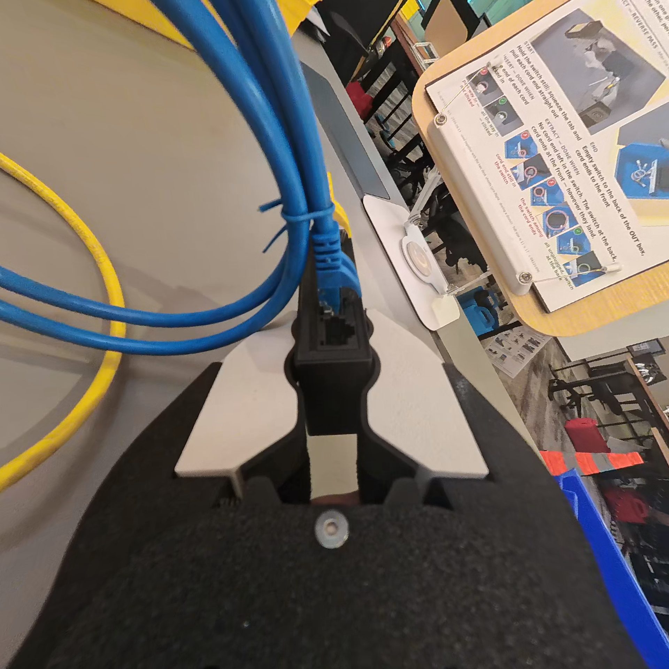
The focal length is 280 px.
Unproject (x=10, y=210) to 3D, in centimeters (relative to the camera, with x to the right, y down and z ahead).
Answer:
(-15.5, -5.9, 13.5)

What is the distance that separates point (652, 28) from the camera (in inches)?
10.93

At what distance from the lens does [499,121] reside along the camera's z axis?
0.301 meters

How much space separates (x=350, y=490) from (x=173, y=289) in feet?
0.597

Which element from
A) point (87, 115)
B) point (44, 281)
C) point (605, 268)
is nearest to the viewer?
point (44, 281)

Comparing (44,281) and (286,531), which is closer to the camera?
(286,531)

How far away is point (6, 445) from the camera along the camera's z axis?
0.106 m

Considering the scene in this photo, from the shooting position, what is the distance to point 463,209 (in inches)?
12.46

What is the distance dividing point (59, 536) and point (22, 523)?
0.013 meters

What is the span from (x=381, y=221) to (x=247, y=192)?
23.3 centimetres

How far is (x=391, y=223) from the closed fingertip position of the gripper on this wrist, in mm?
361

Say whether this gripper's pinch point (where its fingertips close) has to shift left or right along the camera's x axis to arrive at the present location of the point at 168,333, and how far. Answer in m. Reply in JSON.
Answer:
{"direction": "left", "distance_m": 0.093}

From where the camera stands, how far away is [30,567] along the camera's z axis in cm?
10.0

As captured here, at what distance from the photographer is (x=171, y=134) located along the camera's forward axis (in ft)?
0.719

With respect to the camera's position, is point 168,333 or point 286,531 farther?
point 168,333

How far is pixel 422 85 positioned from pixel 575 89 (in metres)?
0.154

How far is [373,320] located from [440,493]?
0.070 metres

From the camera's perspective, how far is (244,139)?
0.918 ft

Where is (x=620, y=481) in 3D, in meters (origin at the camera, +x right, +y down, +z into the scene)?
(3.506, 1.803, 3.438)

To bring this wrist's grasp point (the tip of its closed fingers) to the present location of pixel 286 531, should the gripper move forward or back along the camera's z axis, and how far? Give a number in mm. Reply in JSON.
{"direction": "back", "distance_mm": 95}

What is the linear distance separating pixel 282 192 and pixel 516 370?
236.5 cm

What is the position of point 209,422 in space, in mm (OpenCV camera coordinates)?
(-32, 23, 73)

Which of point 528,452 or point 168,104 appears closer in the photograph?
point 528,452

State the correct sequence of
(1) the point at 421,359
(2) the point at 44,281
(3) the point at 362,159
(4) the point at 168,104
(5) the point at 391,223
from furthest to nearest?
(3) the point at 362,159
(5) the point at 391,223
(4) the point at 168,104
(2) the point at 44,281
(1) the point at 421,359

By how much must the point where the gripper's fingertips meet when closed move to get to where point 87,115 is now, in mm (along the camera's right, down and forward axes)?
(-157, -130, 36)

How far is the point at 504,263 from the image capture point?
0.958 feet

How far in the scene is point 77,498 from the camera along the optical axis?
113 millimetres
